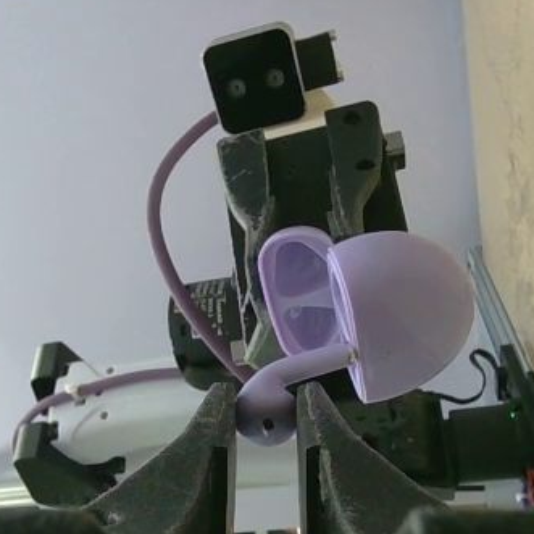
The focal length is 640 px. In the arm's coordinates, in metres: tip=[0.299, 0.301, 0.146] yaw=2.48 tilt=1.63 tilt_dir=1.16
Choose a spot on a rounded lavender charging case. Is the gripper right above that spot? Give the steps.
Rounded lavender charging case: at (376, 305)
Where the gripper would land: (271, 393)
Gap right in the image ≈ -0.006 m (measured parallel to the ground, though from here the point appears right of the landing spot)
Gap up in the image ≈ -0.016 m (measured parallel to the ground, though from here the point appears above the landing spot)
Image right, in the arm's axes = (cos(yaw), sin(yaw)) = (cos(2.48), sin(2.48)) = (-0.789, 0.614)
Image up, in the arm's axes = (-sin(yaw), cos(yaw)) = (-0.614, -0.789)
Move = gap right × image right + gap up × image up = -0.006 × (-0.789, 0.614) + (-0.016) × (-0.614, -0.789) = (0.015, 0.009) m
New position = tip + move = (0.299, 0.301) + (0.015, 0.009) = (0.314, 0.310) m
Distance to move = √(0.015² + 0.009²) = 0.017 m
Lined up (within 0.02 m)? 0.017 < 0.02, so yes
